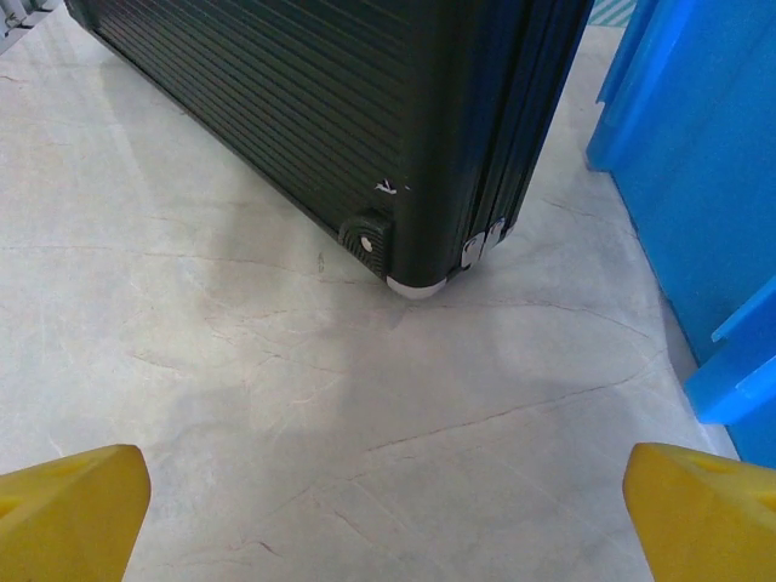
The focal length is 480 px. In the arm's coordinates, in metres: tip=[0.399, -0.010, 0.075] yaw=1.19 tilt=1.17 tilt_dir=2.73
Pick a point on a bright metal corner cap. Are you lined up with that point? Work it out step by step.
Bright metal corner cap: at (418, 292)
Where the gripper would land if lowered vertically: (372, 544)
Offset right in the picture ≈ 0.014 m
Offset up in the picture ≈ 0.077 m
Picture right, in the arm's axes = (cos(yaw), sin(yaw)) = (cos(1.19), sin(1.19)) = (0.372, 0.928)
Picture up, in the arm's axes = (-sin(yaw), cos(yaw)) = (-0.928, 0.372)
Move = offset right × picture right + offset up × picture up = 0.014 × (0.372, 0.928) + 0.077 × (-0.928, 0.372) = (-0.066, 0.042) m
Goal = tip + move = (0.399, -0.010) + (-0.066, 0.042) = (0.333, 0.032) m
Distance to move = √((-0.066)² + 0.042²) = 0.078 m
Lined up (within 0.02 m)? 0.078 ≥ 0.02, so no
